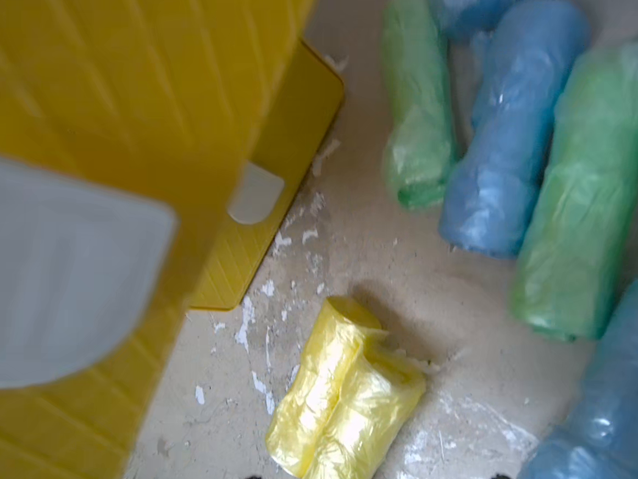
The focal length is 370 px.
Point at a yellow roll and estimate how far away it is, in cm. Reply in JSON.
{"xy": [384, 385], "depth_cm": 18.1}
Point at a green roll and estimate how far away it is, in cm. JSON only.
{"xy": [608, 107], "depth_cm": 14.2}
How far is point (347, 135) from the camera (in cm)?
26.2
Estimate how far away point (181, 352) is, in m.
0.349
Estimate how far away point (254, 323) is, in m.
0.296
